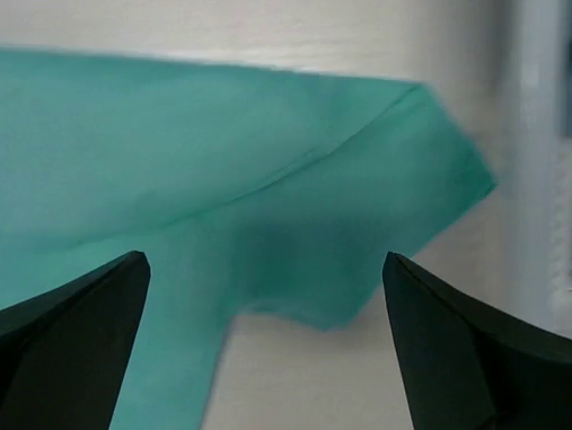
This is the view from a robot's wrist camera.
**Question:** Is the point at [40, 353] less than 40 millimetres out from the lens?
**Answer:** No

**Question:** Is the point at [69, 279] less than 120 millimetres out from the lens?
**Answer:** No

**Question:** Is the point at [516, 283] less than 140 millimetres out from the lens?
**Answer:** No

**Question:** Is the point at [462, 342] less than 180 millimetres out from the lens?
**Answer:** Yes

**Question:** Is the point at [527, 97] less than 290 millimetres out from the lens?
**Answer:** Yes

**Question:** Is the point at [51, 164] less than 400 millimetres out from the lens?
**Answer:** Yes

**Question:** More than 500 millimetres between the camera and the point at [47, 94]?
**Answer:** No

**Question:** Checking: how far is the point at [516, 283] from the point at [527, 97]?
**Answer:** 132 millimetres

